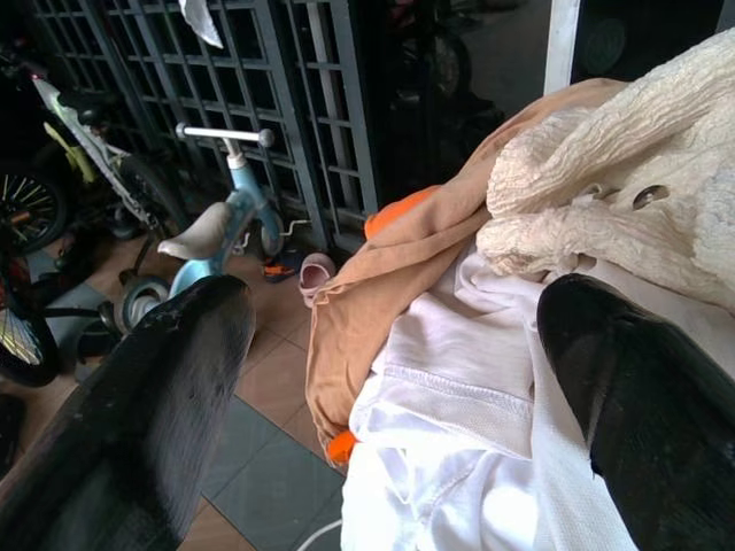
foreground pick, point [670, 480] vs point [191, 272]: Point [670, 480]
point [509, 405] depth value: 0.167 metres
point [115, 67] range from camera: 1.532 metres
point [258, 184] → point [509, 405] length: 1.237 metres
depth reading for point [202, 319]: 0.078 metres
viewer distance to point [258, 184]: 1.307 metres
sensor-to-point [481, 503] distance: 0.180 metres
